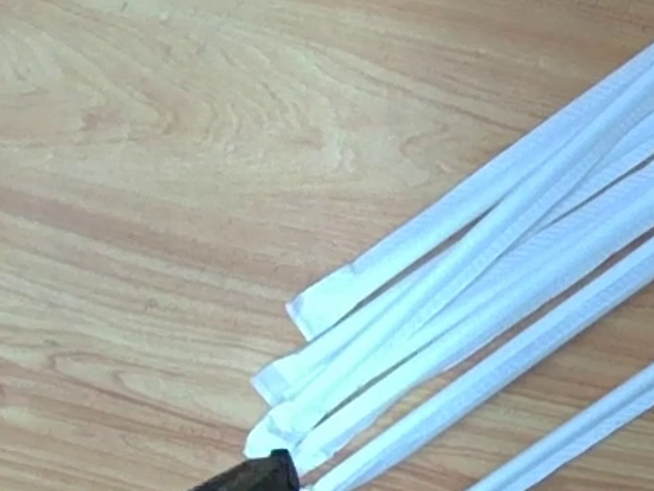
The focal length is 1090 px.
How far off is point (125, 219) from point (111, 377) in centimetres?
5.6

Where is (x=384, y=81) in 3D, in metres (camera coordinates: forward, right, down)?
(0.360, 0.020, -0.052)

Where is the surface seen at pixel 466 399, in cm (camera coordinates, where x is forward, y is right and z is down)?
(35.3, 4.5, 5.0)

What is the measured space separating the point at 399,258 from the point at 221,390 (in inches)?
3.20

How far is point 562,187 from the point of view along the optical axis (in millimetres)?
335

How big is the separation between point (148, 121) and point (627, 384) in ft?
0.59

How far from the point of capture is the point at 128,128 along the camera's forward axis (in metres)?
0.39

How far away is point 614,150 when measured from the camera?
330 millimetres

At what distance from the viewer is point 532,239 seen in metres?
0.34

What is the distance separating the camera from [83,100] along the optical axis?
1.309 ft

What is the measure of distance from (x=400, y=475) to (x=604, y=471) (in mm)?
70

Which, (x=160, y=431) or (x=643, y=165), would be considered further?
(x=160, y=431)

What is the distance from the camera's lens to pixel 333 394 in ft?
1.22

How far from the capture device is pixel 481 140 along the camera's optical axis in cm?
35.0

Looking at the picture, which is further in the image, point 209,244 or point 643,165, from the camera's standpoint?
point 209,244

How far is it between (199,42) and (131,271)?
0.08 meters

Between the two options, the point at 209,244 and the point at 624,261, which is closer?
the point at 624,261

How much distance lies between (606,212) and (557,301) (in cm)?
3.3

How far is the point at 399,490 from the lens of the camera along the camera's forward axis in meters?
0.37

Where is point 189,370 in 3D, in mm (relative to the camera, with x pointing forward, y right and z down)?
(396, -45, 44)

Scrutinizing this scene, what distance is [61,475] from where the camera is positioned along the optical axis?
1.374 ft
